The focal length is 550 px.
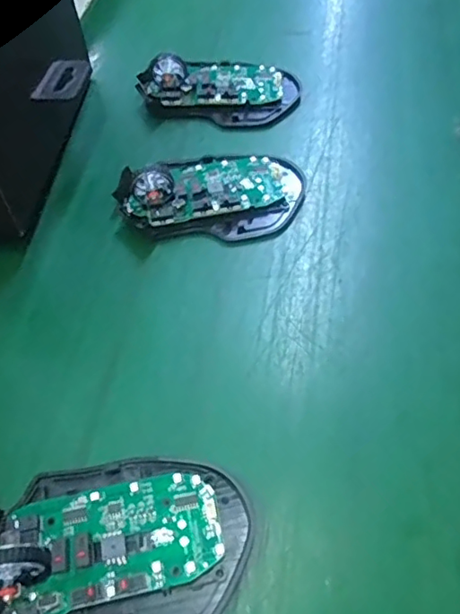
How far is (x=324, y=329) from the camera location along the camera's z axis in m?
0.300

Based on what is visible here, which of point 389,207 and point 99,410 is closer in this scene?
point 99,410

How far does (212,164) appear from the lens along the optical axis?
0.372m

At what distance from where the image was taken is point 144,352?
29.8 cm

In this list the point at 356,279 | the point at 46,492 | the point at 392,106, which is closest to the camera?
the point at 46,492

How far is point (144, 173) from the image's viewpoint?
338mm

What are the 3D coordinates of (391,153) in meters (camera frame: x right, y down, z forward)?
(0.112, -0.106, 0.380)

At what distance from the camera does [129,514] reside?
23.8 cm

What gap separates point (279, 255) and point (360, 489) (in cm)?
14.3

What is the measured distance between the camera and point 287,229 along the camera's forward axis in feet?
1.126

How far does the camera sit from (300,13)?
1.731 feet

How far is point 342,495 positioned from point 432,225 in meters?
0.180

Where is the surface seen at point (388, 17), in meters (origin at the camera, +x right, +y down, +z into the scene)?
(0.146, -0.267, 0.507)

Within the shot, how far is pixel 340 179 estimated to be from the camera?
368 mm

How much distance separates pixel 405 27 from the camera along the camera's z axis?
49.2cm

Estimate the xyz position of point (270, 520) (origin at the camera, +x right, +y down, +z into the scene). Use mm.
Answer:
(18, 95, 244)

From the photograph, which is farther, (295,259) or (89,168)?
(89,168)

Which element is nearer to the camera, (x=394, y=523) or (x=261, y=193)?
(x=394, y=523)

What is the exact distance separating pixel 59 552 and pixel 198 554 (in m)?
0.056

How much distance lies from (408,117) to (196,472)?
300 mm

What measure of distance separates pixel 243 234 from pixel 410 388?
0.134 meters

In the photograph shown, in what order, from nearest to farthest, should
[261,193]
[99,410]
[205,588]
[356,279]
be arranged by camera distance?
[205,588] < [99,410] < [356,279] < [261,193]

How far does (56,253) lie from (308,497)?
8.06 inches
